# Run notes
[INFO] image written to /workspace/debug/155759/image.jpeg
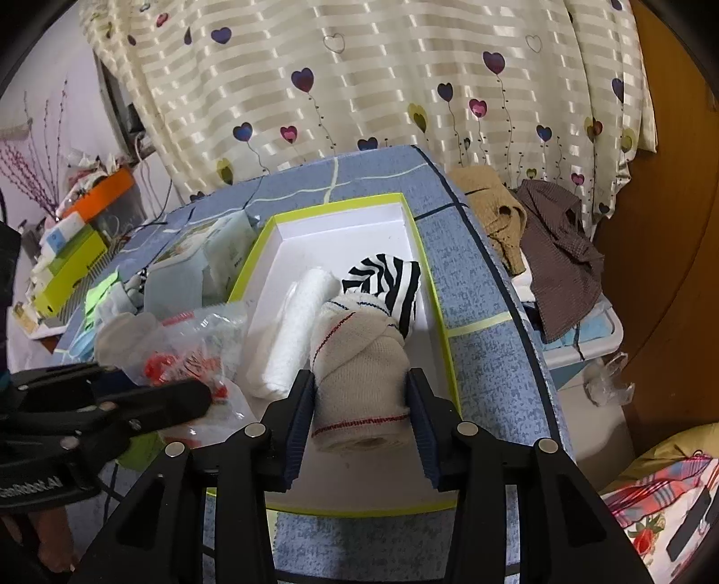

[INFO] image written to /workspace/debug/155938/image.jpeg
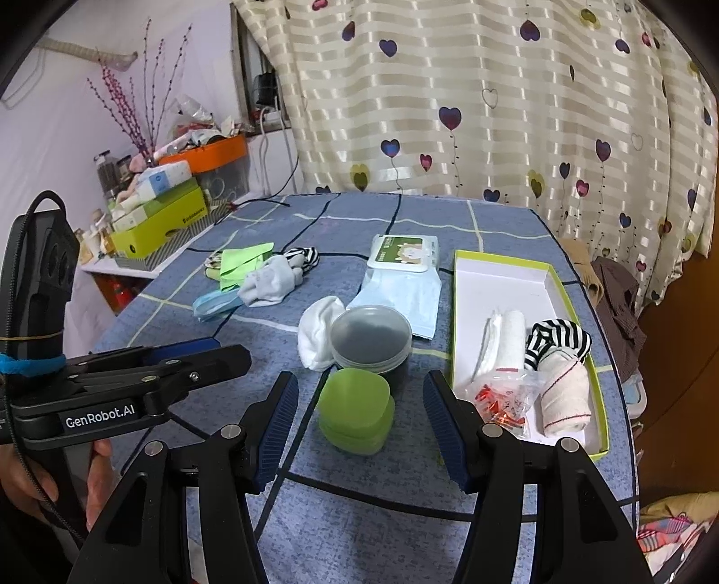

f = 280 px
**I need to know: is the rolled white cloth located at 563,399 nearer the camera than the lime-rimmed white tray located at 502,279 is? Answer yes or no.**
Yes

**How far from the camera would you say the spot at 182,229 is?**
59.5 centimetres

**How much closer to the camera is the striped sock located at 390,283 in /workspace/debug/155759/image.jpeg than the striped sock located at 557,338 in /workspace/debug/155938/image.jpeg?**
6.1 centimetres

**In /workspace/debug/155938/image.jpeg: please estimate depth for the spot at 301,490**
18.3 centimetres

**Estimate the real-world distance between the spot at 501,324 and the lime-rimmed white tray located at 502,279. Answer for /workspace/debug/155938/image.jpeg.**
12.4 centimetres

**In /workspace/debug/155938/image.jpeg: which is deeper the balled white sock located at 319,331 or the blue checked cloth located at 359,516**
The balled white sock

